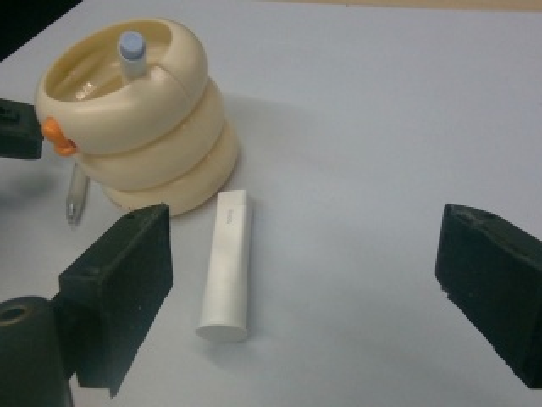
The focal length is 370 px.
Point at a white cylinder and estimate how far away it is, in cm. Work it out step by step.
Position in the image: (229, 262)
Endpoints: (222, 341), (227, 192)
Size in pixels = √((227 − 222)² + (341 − 192)²) = 149 px
Real size ≈ 8.8 cm
Depth = focal length × real size / size in pixels = 370 × 8.8 / 149 = 21.9 cm
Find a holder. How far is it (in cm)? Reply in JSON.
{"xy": [141, 119], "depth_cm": 18.6}
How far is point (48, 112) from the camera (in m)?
0.192
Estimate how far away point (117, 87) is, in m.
0.254
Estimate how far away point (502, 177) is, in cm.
21.8
